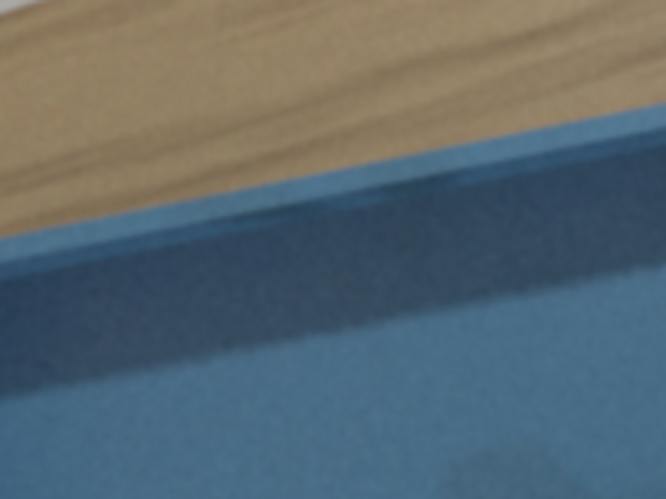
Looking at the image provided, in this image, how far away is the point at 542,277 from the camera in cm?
21.5

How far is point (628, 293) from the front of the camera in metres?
0.212

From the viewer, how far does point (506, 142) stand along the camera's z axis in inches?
7.02

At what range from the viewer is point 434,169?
18.0 centimetres

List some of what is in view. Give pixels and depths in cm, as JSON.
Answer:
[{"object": "tray", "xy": [395, 477], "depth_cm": 22.0}]

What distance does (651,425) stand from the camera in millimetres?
211

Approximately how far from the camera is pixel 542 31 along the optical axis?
0.217 metres
